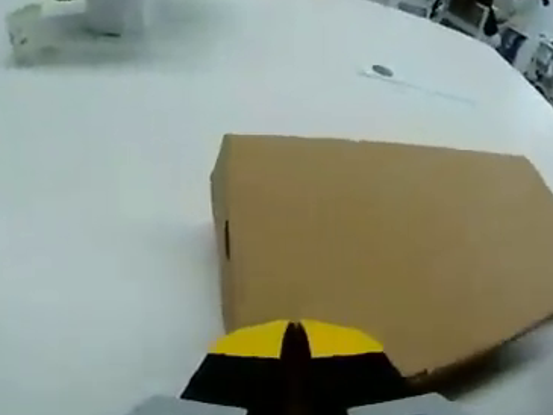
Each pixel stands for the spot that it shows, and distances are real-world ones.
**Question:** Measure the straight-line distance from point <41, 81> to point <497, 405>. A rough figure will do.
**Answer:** About 25 inches.

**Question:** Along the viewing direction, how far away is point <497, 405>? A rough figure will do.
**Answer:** About 7 inches.

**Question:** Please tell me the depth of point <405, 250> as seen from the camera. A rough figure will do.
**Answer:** About 6 inches.

